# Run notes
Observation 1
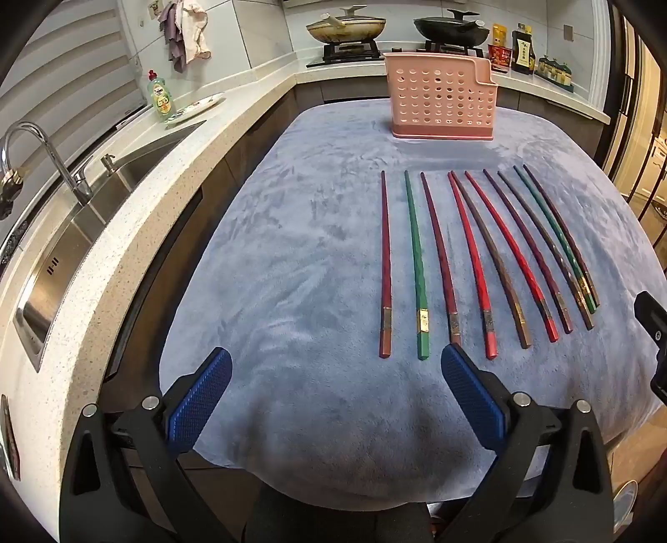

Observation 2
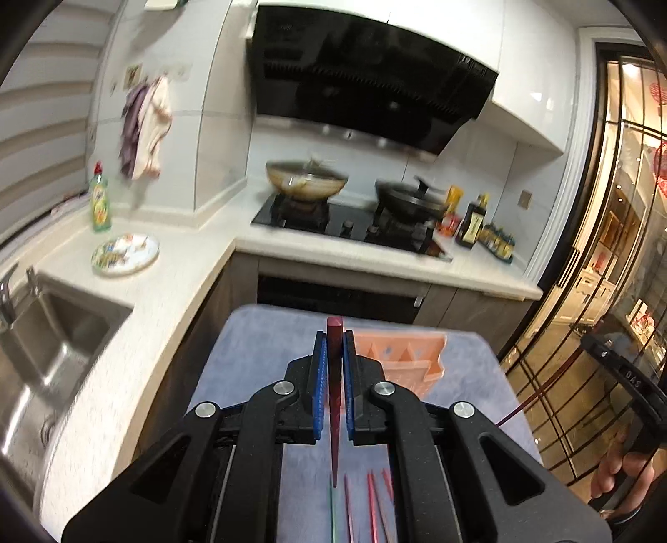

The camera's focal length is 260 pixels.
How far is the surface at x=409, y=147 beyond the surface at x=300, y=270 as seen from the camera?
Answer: about 0.277 meters
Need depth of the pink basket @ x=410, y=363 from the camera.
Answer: about 0.338 meters
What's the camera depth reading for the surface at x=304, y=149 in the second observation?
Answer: about 1.139 meters
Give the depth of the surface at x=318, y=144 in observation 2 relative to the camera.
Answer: about 1.128 meters
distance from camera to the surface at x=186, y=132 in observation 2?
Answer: about 0.559 meters
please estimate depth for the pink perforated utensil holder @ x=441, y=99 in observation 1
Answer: about 0.305 meters
